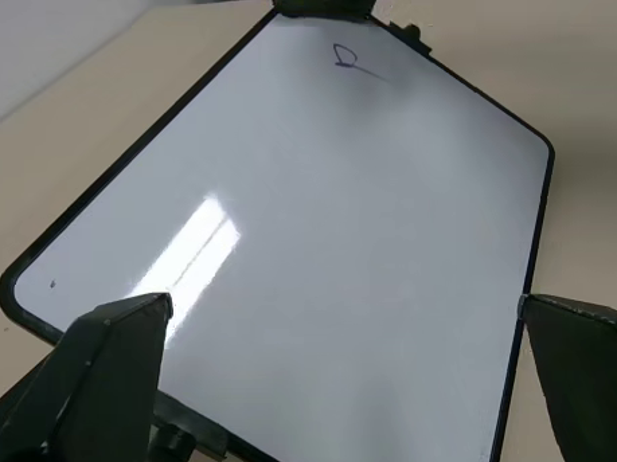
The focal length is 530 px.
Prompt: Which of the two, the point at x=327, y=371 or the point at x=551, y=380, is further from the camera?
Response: the point at x=327, y=371

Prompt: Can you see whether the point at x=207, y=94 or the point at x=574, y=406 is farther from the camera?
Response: the point at x=207, y=94

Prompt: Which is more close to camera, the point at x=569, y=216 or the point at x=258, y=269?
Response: the point at x=258, y=269

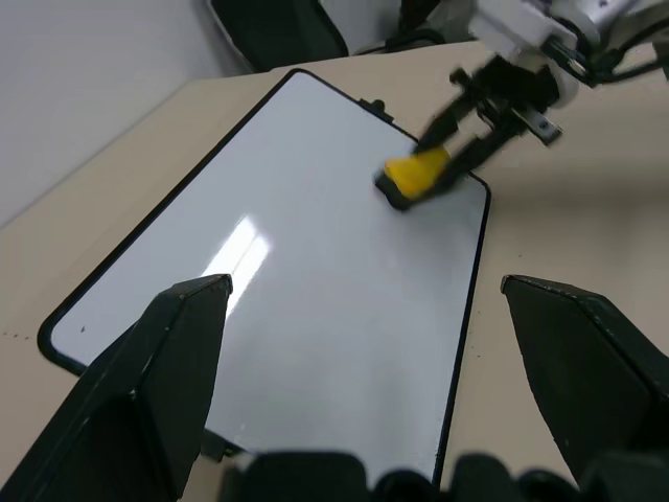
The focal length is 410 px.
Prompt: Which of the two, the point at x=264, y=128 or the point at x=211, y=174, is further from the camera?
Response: the point at x=264, y=128

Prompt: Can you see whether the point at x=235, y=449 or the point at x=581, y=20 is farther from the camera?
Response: the point at x=581, y=20

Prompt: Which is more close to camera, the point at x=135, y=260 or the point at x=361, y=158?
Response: the point at x=135, y=260

